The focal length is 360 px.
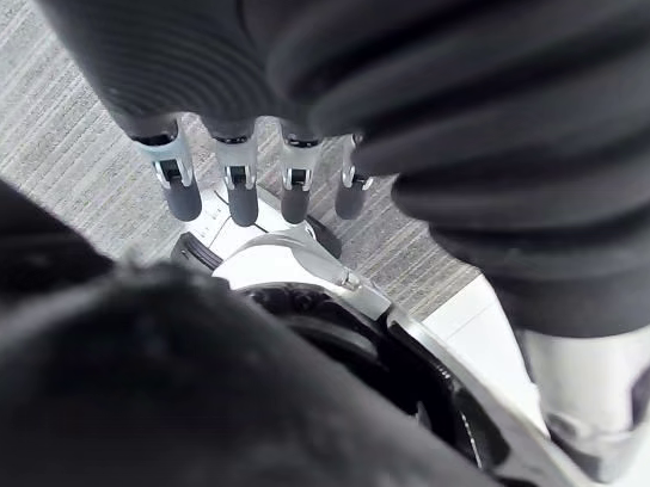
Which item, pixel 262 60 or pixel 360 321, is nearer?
pixel 262 60

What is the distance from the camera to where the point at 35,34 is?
1.513 feet

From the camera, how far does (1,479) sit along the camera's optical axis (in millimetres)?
34

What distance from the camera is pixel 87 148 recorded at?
50.2cm

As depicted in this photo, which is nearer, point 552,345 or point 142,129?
point 552,345

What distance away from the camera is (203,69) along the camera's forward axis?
75 millimetres

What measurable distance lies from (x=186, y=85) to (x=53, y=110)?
1.786 ft

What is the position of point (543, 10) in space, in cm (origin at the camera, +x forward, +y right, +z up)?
(4.4, 2.6, 2.8)

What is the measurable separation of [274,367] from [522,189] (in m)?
0.050

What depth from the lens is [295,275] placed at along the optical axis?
153 mm

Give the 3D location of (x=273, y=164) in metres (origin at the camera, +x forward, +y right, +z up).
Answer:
(0.522, -0.075, 0.114)

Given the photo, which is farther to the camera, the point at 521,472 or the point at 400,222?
the point at 400,222

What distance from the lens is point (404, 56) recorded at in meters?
0.055

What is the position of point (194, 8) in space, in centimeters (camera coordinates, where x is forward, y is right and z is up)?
(6.2, -2.2, 4.0)

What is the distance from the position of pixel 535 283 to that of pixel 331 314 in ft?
0.253

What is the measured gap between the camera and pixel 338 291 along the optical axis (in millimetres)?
138

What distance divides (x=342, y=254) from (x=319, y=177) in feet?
0.409

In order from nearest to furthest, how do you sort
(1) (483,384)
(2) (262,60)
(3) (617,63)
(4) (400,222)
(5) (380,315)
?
(3) (617,63) → (2) (262,60) → (1) (483,384) → (5) (380,315) → (4) (400,222)

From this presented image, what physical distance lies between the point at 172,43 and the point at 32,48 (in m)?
0.567

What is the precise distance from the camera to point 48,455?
3.5 centimetres

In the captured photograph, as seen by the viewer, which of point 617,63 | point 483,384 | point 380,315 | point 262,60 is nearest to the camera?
point 617,63

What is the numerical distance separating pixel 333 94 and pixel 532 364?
80 millimetres

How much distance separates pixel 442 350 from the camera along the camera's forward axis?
0.109 meters
